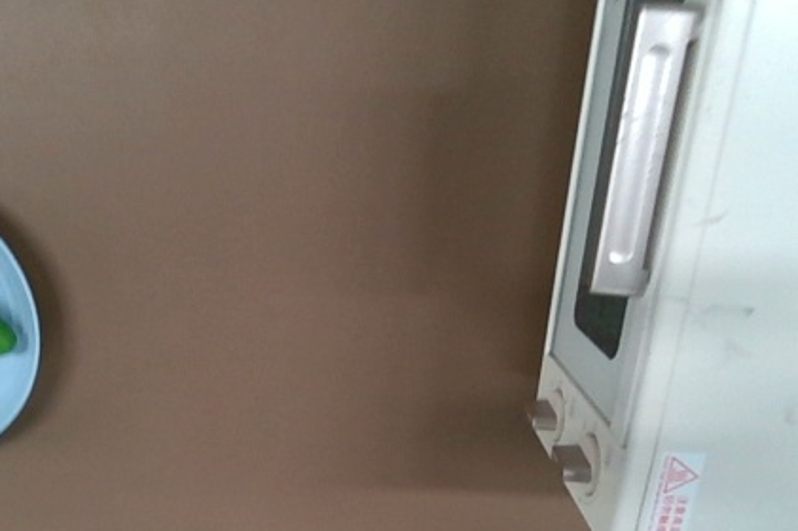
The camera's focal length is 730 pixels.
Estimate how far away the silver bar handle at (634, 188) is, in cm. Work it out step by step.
Physical span ≈ 13.3 cm
Endpoints: (614, 294), (671, 4)
Span in the image = √((671 - 614)² + (294 - 4)²) = 296 px
Depth = focal length · physical span / span in the image = 730 · 13.3 / 296 = 32.8 cm
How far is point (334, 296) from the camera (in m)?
0.561
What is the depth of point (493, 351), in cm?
57.7
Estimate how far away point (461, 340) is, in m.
0.574
